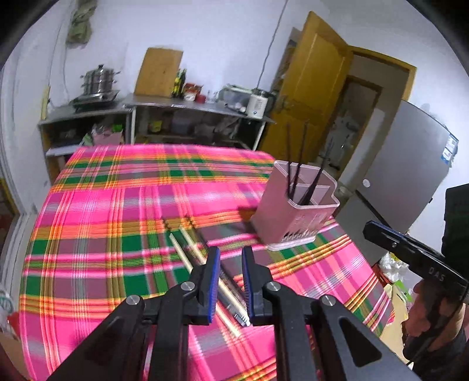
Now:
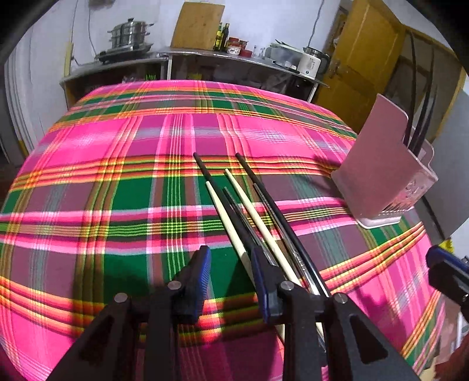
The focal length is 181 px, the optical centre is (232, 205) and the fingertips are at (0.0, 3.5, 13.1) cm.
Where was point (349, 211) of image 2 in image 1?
[261, 241]
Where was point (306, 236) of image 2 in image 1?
[226, 259]
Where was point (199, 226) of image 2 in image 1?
[168, 258]
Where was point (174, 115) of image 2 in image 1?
[145, 187]
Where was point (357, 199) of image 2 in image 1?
[265, 233]
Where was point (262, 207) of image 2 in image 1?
[201, 245]
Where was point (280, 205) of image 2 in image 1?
[211, 243]
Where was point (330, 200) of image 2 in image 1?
[244, 236]
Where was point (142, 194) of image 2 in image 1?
[137, 243]
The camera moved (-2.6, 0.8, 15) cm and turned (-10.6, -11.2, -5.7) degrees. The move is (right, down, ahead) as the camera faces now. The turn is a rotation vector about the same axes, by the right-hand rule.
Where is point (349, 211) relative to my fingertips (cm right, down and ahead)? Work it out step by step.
Same point in image 1: (261, 241)
Lens distortion: too large to triangulate
Depth by eye: about 19.3 cm
Right of the camera: about 14.8 cm
Down from the camera: about 0.8 cm
From the fingertips = (right, down, depth) - fingertips = (14.8, 0.8, 19.3) - (0.0, 3.5, 13.1) = (14.8, -2.7, 6.2) cm
Between the fingers? no
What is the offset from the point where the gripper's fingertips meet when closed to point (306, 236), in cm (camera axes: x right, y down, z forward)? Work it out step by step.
Same point in image 1: (226, 259)
Lens distortion: too large to triangulate
Depth by eye: about 15.4 cm
Right of the camera: about 6.8 cm
Down from the camera: about 2.8 cm
From the fingertips = (right, down, depth) - fingertips = (6.8, 2.8, 15.4) - (0.0, 3.5, 13.1) = (6.8, -0.7, 2.3) cm
Between the fingers? no
